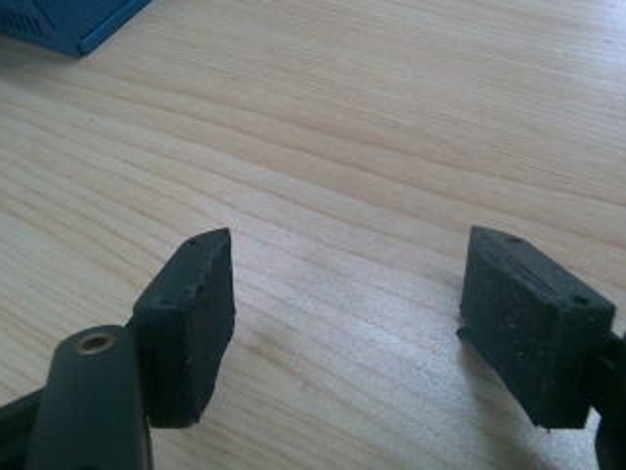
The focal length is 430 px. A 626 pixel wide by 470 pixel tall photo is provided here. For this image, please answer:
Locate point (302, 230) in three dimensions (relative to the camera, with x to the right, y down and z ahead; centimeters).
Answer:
(-0.3, -0.1, 12.9)

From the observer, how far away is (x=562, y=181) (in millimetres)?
122

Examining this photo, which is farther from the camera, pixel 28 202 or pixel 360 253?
pixel 28 202

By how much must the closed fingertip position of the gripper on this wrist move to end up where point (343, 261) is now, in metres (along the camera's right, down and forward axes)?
(0.000, 0.001, 0.009)

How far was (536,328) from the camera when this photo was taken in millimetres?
67

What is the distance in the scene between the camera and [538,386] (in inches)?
2.66

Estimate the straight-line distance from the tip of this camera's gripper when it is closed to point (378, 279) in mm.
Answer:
12

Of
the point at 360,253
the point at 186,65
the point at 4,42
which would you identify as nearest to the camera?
the point at 360,253

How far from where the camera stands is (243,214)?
0.136 meters

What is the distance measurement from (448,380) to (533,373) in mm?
33

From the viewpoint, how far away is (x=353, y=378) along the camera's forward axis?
0.340ft

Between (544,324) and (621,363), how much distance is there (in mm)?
11

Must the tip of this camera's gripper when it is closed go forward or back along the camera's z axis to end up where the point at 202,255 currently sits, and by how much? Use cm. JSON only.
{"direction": "back", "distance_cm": 3.0}

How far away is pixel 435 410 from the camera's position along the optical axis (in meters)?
0.097

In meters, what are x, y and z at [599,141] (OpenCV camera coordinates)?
(0.086, -0.028, 0.127)

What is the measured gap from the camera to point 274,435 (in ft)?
0.328

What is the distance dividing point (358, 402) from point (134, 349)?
0.189 feet

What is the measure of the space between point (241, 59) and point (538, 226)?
133 mm

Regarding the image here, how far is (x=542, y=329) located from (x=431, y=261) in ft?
0.168

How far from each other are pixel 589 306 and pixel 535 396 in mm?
18

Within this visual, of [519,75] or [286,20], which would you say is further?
[286,20]

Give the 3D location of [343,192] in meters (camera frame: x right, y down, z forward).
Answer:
(0.010, -0.013, 0.134)

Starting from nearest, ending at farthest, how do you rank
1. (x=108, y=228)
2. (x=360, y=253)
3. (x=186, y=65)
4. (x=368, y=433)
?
1. (x=368, y=433)
2. (x=360, y=253)
3. (x=108, y=228)
4. (x=186, y=65)

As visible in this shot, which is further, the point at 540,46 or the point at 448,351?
the point at 540,46

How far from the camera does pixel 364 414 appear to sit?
0.099 metres

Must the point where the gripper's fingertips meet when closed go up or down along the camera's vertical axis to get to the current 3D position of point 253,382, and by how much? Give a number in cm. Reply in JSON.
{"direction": "down", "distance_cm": 3.1}

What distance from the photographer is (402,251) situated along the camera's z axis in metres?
0.120
